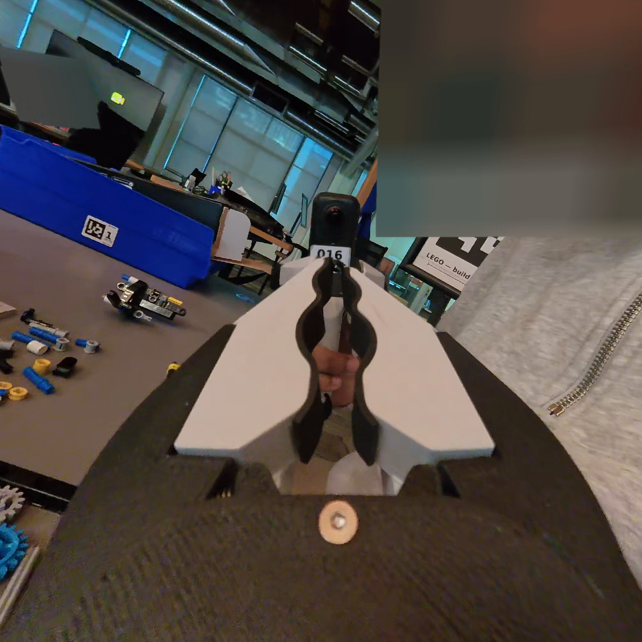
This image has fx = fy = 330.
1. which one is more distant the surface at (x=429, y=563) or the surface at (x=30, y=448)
The surface at (x=30, y=448) sits farther back.
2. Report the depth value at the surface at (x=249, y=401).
I'd estimate 7.6 centimetres.
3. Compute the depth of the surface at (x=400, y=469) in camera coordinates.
Approximately 7.3 centimetres.
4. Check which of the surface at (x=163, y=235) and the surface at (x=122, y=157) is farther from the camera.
That's the surface at (x=122, y=157).
